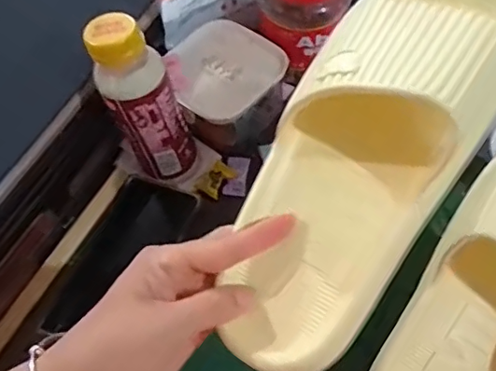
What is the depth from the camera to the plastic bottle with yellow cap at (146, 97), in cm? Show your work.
Opposite edges: (106, 13), (172, 180)
Physical size across the view ≈ 15.4 cm
Size in the image = √((172 − 106)² + (180 − 13)²) = 180 px
Focal length ≈ 530 px
Depth = focal length × physical size / size in the image = 530 × 15.4 / 180 = 45.3 cm
